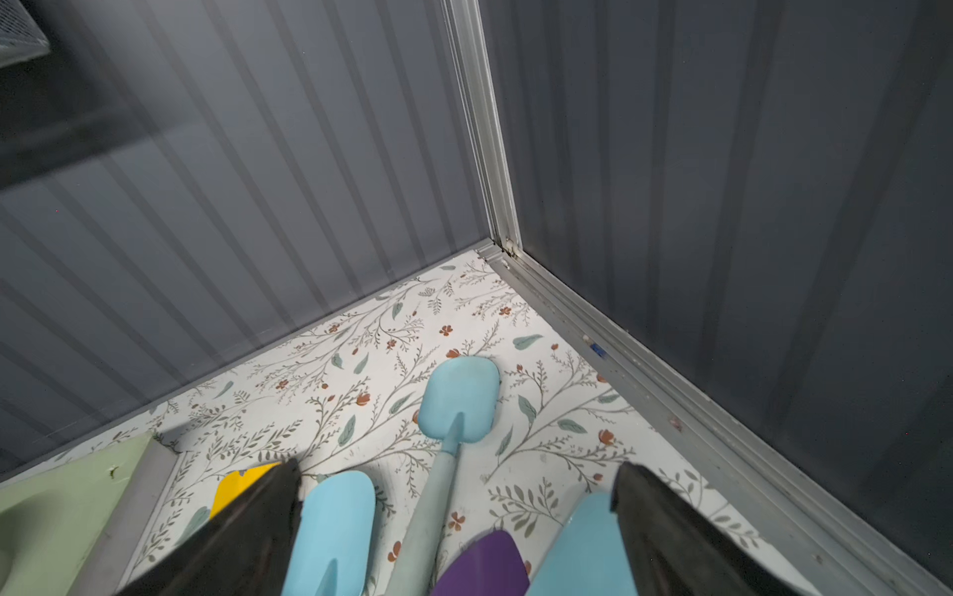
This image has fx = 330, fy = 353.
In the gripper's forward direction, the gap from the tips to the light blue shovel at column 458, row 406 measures 17.2 centimeters.
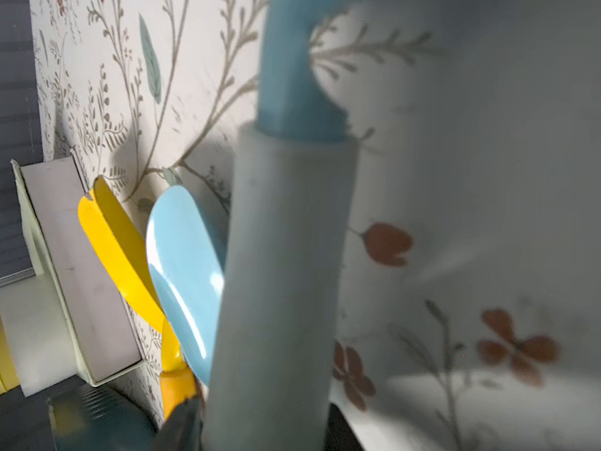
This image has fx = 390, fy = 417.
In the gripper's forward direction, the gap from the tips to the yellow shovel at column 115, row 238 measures 8.6 centimeters.
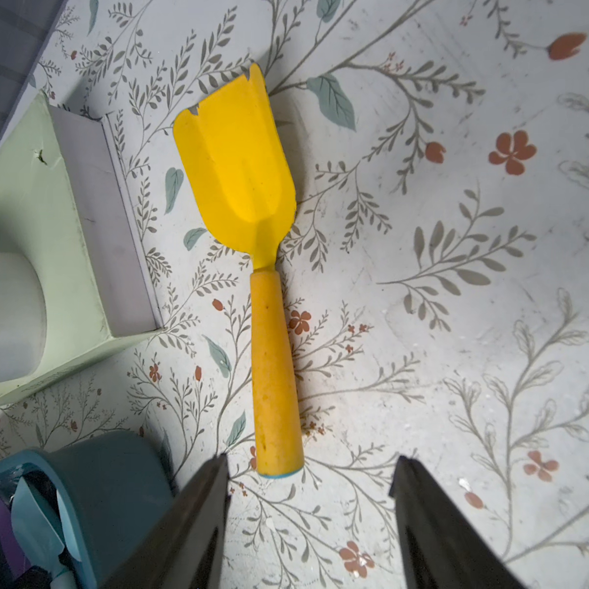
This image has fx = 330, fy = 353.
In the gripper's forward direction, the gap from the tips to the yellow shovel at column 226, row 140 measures 14.6 centimeters.
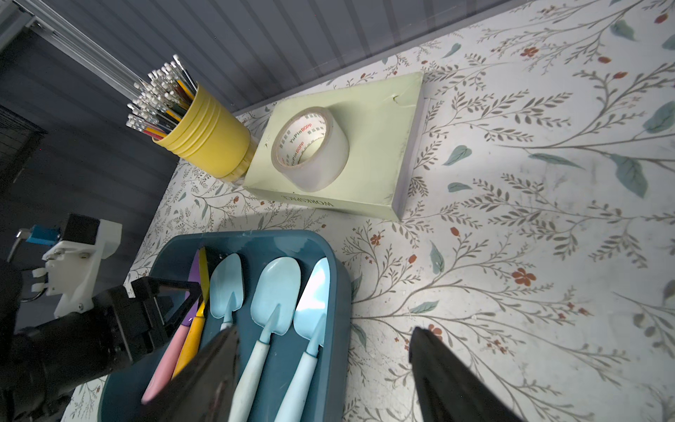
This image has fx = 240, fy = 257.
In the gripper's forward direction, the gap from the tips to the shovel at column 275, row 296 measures 16.4 centimeters.
